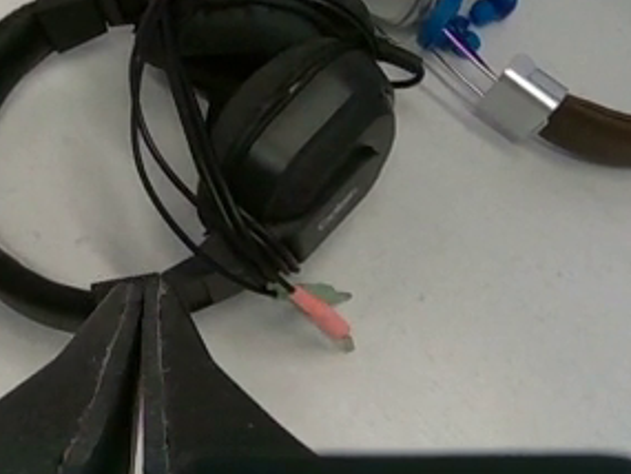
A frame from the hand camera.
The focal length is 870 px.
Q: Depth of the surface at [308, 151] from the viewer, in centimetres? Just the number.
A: 30.2
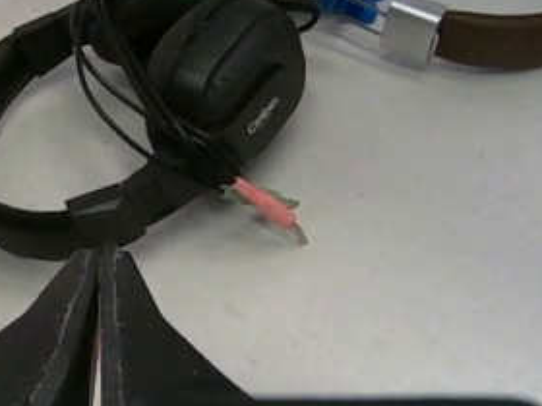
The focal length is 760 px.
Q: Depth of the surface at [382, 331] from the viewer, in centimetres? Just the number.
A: 31.5
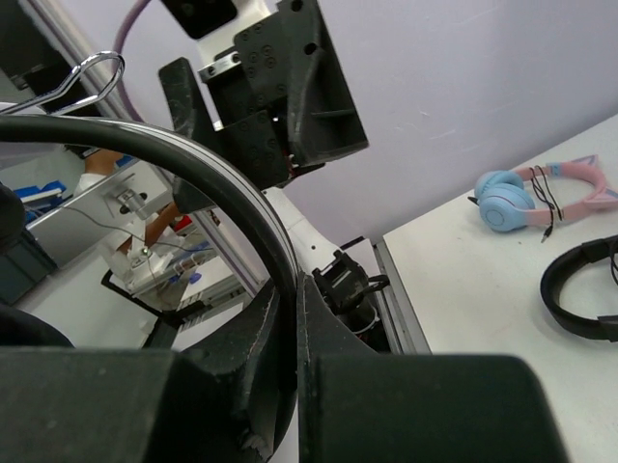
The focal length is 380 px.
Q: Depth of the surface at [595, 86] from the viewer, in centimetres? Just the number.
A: 78.9
